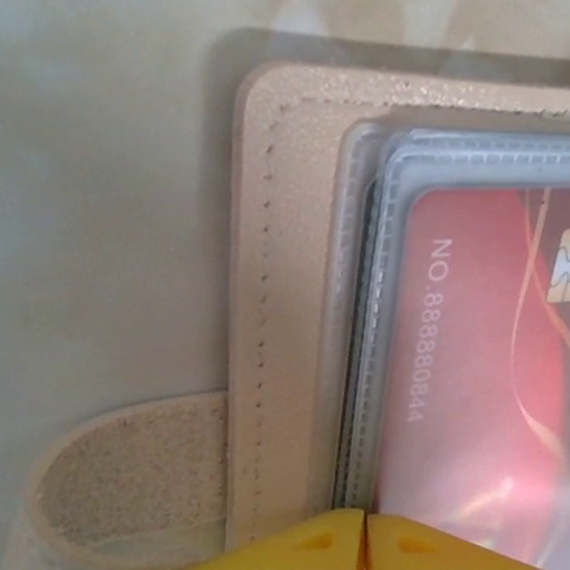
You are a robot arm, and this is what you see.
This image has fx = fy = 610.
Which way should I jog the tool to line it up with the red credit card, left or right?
right
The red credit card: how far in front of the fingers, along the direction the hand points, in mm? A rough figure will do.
7 mm
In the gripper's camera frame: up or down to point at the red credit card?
up
